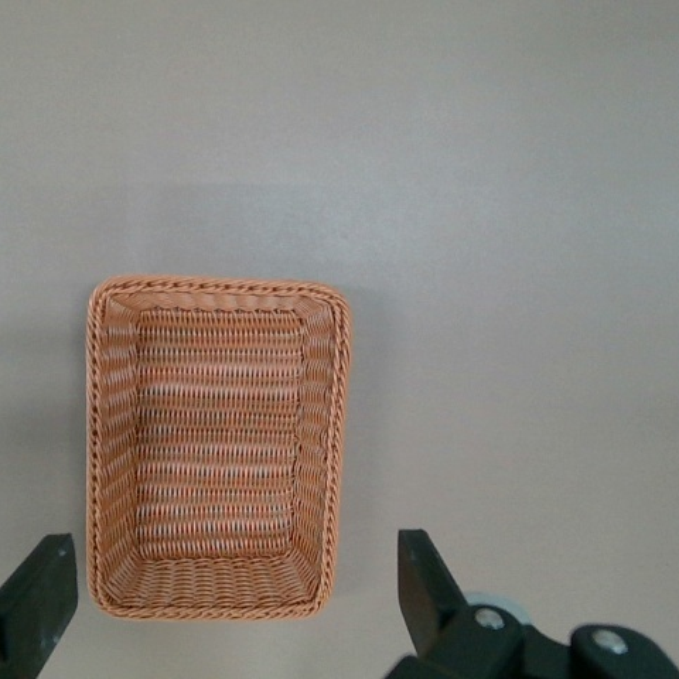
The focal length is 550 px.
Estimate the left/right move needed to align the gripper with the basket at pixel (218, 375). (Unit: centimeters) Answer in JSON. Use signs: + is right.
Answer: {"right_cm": -4.3}
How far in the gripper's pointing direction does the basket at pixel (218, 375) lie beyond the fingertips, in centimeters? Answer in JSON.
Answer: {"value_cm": 40.9}
